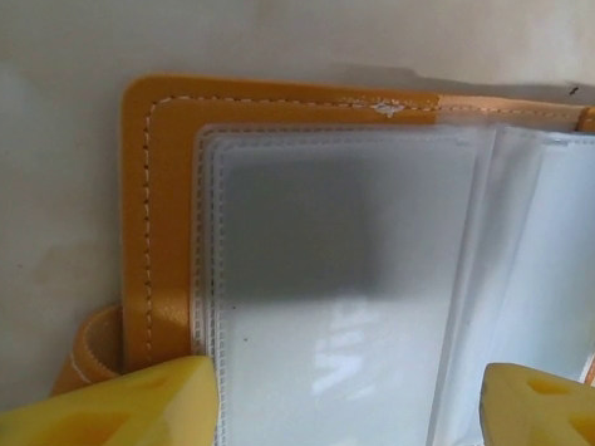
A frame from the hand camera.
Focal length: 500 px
Prompt: Does the direction the gripper faces take it within 0.28 in of the card holder at <374, 263>? Return a boolean.
Response: False

Prompt: how far forward must the claw go to be level with the card holder at <374, 263>
(in inches) Just the number.
Response: 0.6

